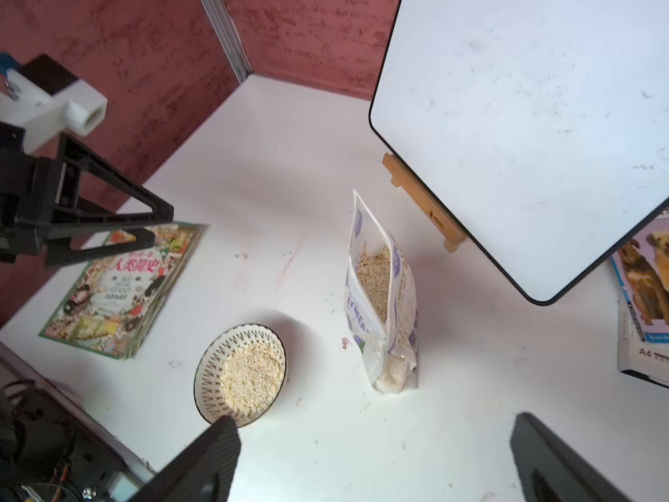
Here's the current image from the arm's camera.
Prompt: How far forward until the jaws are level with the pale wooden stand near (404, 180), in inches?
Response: Approx. 16.7 inches

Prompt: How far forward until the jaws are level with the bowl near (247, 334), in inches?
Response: Approx. 10.1 inches

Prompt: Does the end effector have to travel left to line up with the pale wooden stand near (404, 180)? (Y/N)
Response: N

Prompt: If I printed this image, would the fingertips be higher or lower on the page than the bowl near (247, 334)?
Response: Lower

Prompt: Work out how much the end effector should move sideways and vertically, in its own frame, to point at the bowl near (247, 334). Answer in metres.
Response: Left 0.169 metres; down 0.174 metres

